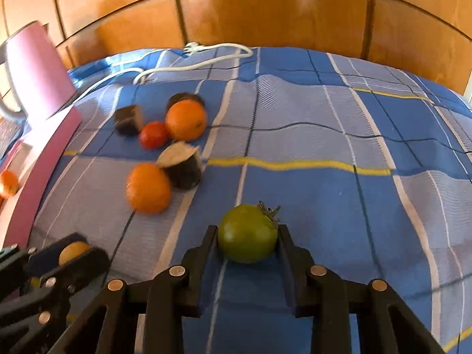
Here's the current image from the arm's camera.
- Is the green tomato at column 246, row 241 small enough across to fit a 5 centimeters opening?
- Yes.
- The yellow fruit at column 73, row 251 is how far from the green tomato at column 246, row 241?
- 11.3 centimeters.
